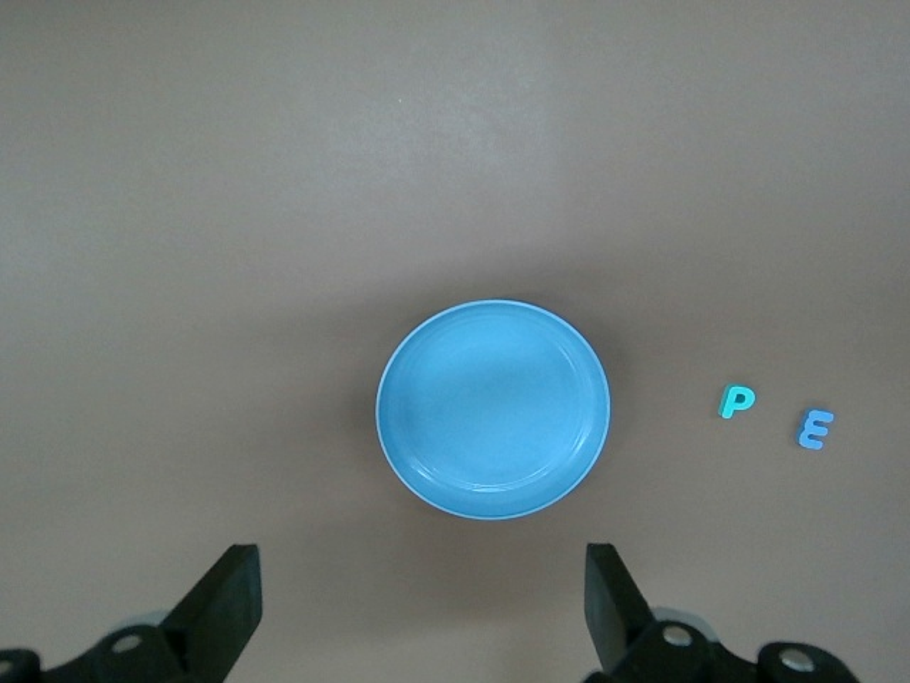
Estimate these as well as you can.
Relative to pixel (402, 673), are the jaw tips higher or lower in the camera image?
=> Higher.
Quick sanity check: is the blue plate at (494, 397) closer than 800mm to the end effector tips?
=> Yes.
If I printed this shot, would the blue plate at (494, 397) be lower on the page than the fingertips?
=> No.
